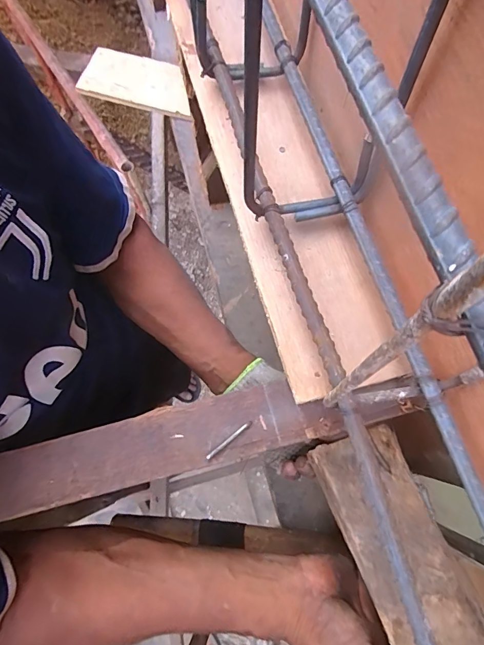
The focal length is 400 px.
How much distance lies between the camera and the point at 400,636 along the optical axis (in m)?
0.301

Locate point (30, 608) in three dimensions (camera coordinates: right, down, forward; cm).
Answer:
(-16.1, 21.8, 30.0)

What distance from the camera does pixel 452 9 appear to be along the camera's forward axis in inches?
7.38

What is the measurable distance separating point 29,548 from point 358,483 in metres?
0.284

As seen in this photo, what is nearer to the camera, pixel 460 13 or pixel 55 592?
pixel 460 13

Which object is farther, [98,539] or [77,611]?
[98,539]

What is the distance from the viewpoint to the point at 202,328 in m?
0.426

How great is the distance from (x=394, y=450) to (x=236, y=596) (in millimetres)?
179

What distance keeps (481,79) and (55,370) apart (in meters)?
0.344

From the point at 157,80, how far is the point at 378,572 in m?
0.761

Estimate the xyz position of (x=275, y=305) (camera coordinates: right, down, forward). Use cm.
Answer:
(2.6, -1.3, 30.9)

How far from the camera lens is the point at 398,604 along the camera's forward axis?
306mm

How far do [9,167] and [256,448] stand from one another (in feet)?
0.822

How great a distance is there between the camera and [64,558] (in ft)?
1.078

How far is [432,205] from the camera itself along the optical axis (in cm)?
10.1

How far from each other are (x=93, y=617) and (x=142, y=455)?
13.4cm

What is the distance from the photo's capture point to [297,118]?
0.357 m

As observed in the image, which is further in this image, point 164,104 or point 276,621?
point 164,104

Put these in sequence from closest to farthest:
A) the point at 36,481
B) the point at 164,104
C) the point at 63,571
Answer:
the point at 36,481, the point at 63,571, the point at 164,104

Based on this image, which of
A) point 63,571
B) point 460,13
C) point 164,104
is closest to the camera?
point 460,13

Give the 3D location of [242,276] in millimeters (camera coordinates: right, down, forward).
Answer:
(1, -67, 581)

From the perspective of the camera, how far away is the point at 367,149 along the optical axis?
264 mm

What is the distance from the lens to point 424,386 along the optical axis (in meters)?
0.257
